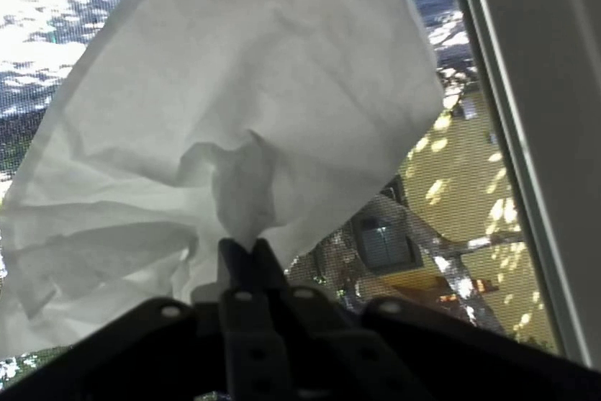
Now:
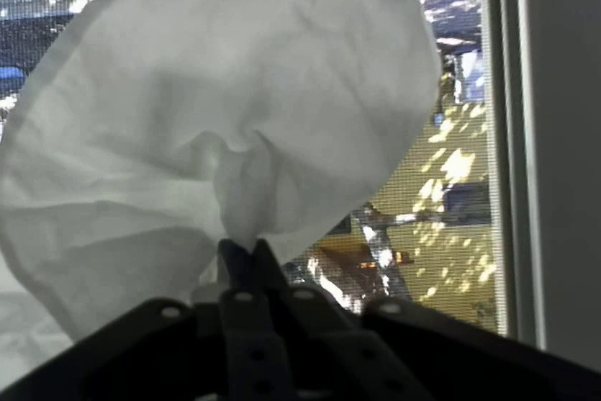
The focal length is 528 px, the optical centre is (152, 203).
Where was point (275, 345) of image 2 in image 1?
on the gripper
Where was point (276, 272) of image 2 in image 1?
on the gripper
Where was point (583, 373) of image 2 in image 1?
on the gripper
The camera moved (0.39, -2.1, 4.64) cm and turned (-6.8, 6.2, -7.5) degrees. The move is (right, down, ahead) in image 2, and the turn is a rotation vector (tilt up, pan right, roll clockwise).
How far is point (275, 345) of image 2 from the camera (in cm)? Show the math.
Same point in image 1: it moves with the camera, so can't triangulate
Depth by eye ≈ 10.0 cm
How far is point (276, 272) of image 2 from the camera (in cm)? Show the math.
Same point in image 1: it moves with the camera, so can't triangulate
Depth by eye ≈ 14.2 cm
